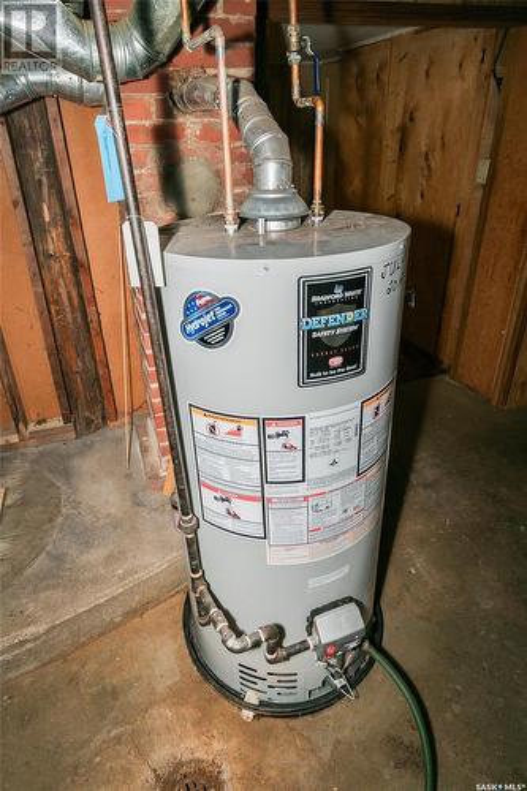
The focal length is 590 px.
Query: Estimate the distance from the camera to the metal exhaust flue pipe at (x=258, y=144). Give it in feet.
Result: ~4.5 feet
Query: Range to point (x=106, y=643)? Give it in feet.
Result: ~6.5 feet
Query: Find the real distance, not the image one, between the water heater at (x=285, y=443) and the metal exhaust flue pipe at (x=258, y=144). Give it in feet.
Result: ~2.3 feet
